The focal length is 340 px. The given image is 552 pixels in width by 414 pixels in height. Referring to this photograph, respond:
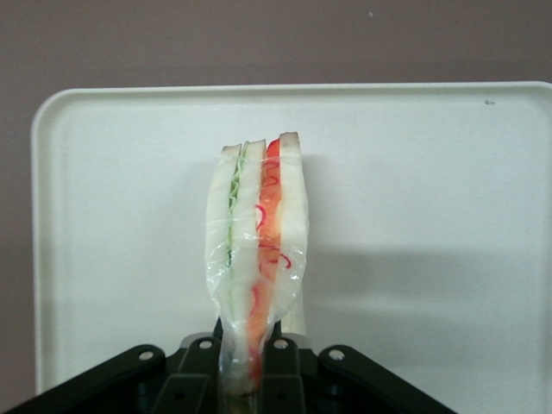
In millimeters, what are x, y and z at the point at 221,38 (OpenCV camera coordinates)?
(-42, -126, 243)

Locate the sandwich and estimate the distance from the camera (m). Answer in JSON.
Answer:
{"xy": [256, 232], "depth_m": 0.143}

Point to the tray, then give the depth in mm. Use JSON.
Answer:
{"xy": [431, 215], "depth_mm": 233}

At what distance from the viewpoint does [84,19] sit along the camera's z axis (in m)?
0.250

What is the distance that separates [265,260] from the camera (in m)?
0.138

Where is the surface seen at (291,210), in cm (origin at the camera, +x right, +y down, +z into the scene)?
(0.6, 0.0, 14.9)

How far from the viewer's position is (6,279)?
0.849 feet

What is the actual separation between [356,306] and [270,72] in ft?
0.589

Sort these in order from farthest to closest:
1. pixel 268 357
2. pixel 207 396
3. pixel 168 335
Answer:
1. pixel 168 335
2. pixel 268 357
3. pixel 207 396

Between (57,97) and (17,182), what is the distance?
0.241 feet

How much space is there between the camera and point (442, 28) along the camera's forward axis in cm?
23.2

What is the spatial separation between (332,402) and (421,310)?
154mm

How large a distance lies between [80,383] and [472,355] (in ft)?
0.799

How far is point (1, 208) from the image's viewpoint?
0.258m

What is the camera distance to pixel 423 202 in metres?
0.233

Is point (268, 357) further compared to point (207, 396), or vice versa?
point (268, 357)

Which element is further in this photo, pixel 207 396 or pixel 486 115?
pixel 486 115

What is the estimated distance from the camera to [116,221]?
25.0 centimetres

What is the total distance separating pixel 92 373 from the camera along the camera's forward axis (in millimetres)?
102
